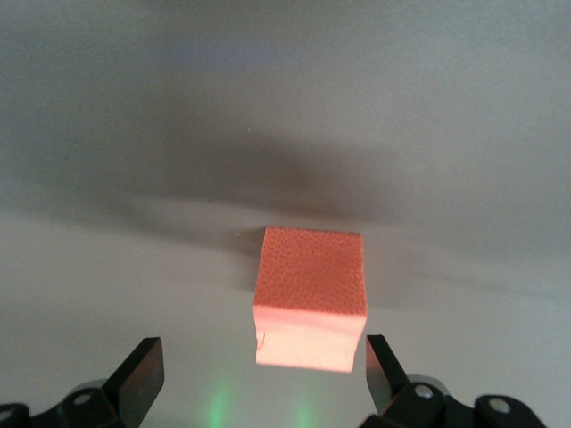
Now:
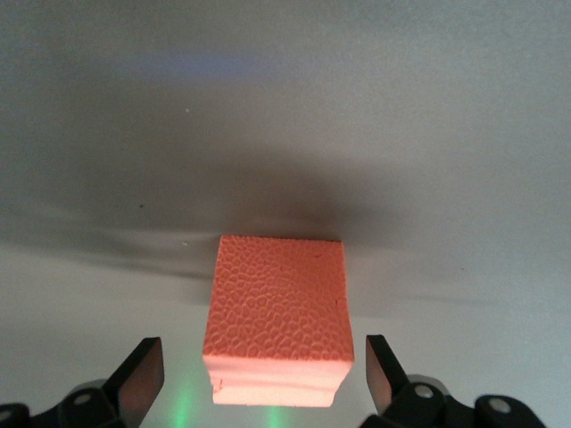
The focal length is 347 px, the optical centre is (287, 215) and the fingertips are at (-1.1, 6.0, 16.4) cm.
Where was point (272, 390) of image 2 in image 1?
[304, 347]
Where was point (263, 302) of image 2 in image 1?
[298, 273]
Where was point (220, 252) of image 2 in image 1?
[266, 238]
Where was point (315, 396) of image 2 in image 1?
[338, 356]
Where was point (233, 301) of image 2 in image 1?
[275, 272]
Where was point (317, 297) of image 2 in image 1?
[339, 272]
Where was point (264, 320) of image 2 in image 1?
[298, 285]
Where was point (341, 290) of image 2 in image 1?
[358, 267]
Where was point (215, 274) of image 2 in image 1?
[262, 253]
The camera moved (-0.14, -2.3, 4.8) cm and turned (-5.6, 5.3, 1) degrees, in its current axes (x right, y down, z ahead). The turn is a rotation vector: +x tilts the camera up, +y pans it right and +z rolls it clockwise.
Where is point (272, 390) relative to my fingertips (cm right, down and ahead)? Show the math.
In image 1: (304, 347)
Lens distortion: small
Corrected for the turn = (304, 347) rotated by (5.6, -5.3, -1) degrees = (274, 309)
Parallax in y = 309 - 390 = -81 px
Pixels from centre = 309 - 215 = 94 px
Depth = (focal length * move down - pixels from centre * move ahead) / parallax = (347 * (-2.3) - 94 * 4.8) / (-81) = (-798.1 - 451.2) / (-81) = -1249.3 / (-81) = 15.4 cm
Right of the camera = (x - centre x) * depth / focal length = (272 - 287) * 15.4 / 347 = -0.7 cm
Down from the camera = (y - centre y) * depth / focal length = (390 - 215) * 15.4 / 347 = 7.8 cm
Offset = (right, down, depth) - fingertips = (-0.7, 7.8, 15.4) - (-1.1, 6.0, 16.4) = (0.4, 1.8, -1.0) cm
Is that point where the fingertips would close? maybe
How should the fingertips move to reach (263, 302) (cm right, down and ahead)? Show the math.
In image 1: (298, 273)
Lens distortion: small
Corrected for the turn = (298, 273) rotated by (5.6, -5.3, -1) degrees = (267, 239)
Parallax in y = 239 - 302 = -63 px
Pixels from centre = 239 - 215 = 24 px
Depth = (focal length * move down - pixels from centre * move ahead) / parallax = (347 * (-2.3) - 24 * 4.8) / (-63) = (-798.1 - 115.2) / (-63) = -913.3 / (-63) = 14.5 cm
Right of the camera = (x - centre x) * depth / focal length = (263 - 287) * 14.5 / 347 = -1.0 cm
Down from the camera = (y - centre y) * depth / focal length = (302 - 215) * 14.5 / 347 = 3.6 cm
Offset = (right, down, depth) - fingertips = (-1.0, 3.6, 14.5) - (-1.1, 6.0, 16.4) = (0.1, -2.4, -1.9) cm
Is that point where the fingertips would close? no
